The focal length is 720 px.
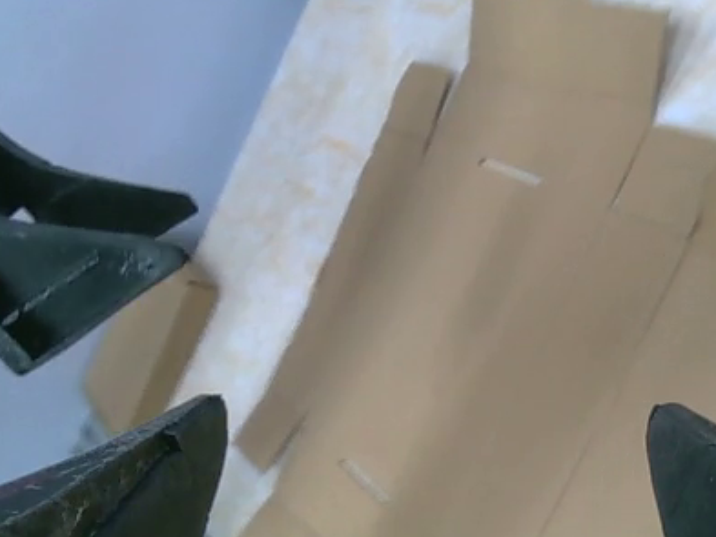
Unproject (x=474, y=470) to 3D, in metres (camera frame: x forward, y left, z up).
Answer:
(0.465, -0.078, -0.136)

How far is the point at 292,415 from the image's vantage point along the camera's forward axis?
2.024 ft

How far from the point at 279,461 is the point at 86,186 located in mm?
305

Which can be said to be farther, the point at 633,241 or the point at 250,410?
the point at 250,410

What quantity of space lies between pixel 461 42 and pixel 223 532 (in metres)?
0.473

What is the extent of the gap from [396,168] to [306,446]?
0.242 meters

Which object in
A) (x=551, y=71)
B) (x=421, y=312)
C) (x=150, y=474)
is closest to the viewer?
(x=150, y=474)

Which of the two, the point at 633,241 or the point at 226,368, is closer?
the point at 633,241

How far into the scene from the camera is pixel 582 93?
0.475 metres

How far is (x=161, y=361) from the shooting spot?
75.0 centimetres

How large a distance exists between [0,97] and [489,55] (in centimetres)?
46.6

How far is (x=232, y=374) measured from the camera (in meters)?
0.697

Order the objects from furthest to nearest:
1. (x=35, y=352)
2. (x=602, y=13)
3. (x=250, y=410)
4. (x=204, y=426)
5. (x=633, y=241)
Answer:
(x=250, y=410)
(x=602, y=13)
(x=633, y=241)
(x=35, y=352)
(x=204, y=426)

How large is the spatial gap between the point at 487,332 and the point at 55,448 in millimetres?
626

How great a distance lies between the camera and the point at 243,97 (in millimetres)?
850

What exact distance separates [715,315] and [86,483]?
1.183 feet

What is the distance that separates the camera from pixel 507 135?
51.6cm

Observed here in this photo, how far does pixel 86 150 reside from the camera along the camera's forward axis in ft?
2.562

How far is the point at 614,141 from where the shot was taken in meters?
0.449

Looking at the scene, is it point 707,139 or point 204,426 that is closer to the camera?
point 204,426

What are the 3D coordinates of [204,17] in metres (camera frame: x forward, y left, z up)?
(0.794, 0.158, 0.263)

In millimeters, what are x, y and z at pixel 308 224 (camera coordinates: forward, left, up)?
(667, 43, 39)

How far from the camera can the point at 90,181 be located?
411 mm
